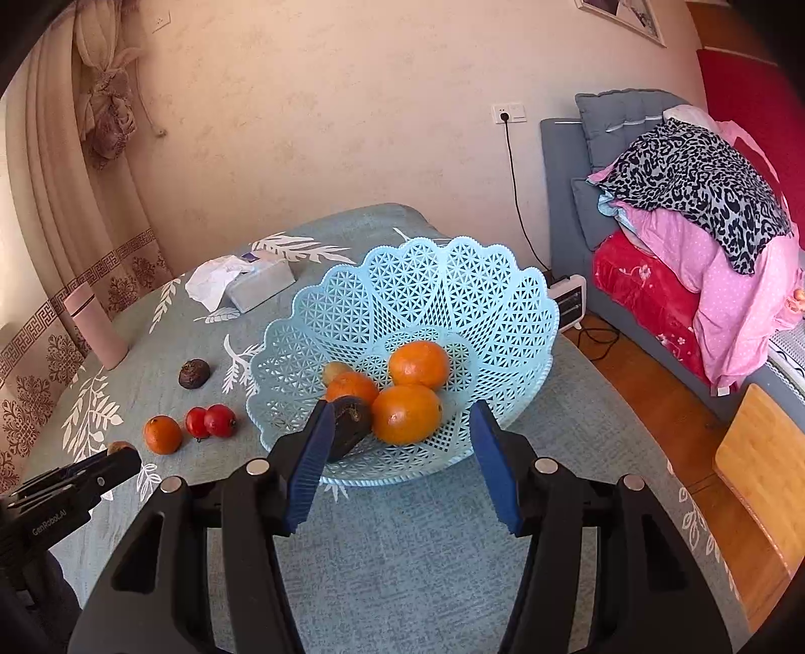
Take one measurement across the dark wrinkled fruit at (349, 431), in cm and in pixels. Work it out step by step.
Physical size: about 3.1 cm
Opposite edges: (348, 452), (353, 396)
Size in the image = sqrt((353 - 348)^2 + (452 - 396)^2) = 56 px
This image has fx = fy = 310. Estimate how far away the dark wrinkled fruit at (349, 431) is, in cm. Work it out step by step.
Depth = focal length * physical size / size in the image = 310 * 3.1 / 56 = 17.2 cm
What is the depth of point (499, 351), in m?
0.211
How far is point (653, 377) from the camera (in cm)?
91.0
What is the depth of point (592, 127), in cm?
93.4
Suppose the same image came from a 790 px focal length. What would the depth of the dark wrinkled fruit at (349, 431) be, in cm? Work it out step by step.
Depth = focal length * physical size / size in the image = 790 * 3.1 / 56 = 43.7 cm
